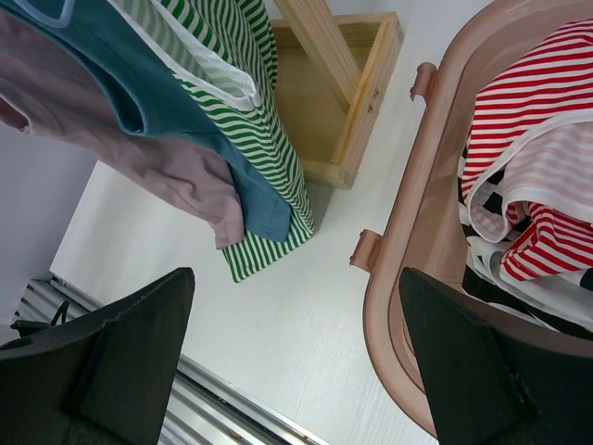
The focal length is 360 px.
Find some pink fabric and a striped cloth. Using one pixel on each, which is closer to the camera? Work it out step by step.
Pink fabric: pixel (188, 169), depth: about 51.6 cm
Striped cloth: pixel (534, 111), depth: about 31.0 cm
Compare the depths: 31.0 < 51.6
Closer to the camera: striped cloth
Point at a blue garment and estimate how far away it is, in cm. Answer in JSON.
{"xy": [153, 106], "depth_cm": 33.9}
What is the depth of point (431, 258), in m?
0.403
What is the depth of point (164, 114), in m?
0.351
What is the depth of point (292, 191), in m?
0.393
